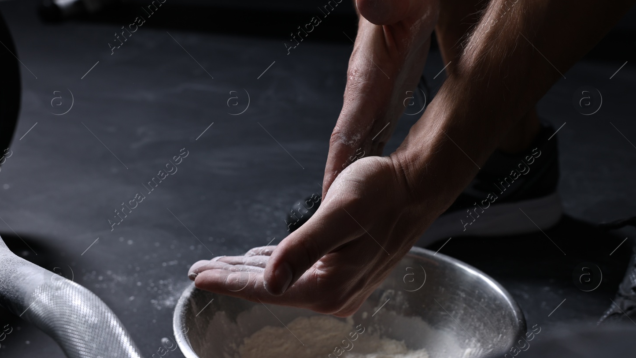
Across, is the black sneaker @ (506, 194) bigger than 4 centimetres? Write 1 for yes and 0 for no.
1

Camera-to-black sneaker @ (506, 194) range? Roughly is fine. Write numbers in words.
One hundred one centimetres

